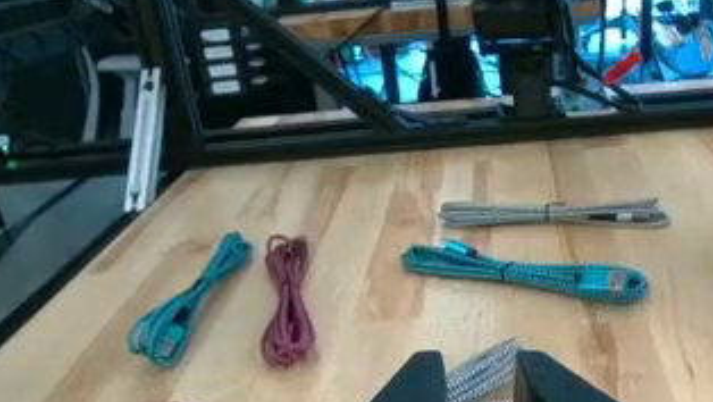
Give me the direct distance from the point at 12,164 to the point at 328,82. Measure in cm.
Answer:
distance from the point at 12,164 to the point at 328,82 is roughly 37.2 centimeters
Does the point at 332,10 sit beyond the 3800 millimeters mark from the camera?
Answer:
No
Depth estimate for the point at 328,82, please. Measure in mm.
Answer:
The camera sees the point at 328,82 at a depth of 737 millimeters.
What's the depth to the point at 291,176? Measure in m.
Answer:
The point at 291,176 sits 0.732 meters from the camera.
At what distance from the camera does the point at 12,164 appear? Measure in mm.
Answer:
The point at 12,164 is at a depth of 847 millimeters.
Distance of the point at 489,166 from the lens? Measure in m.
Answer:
The camera is separated from the point at 489,166 by 0.681 meters.
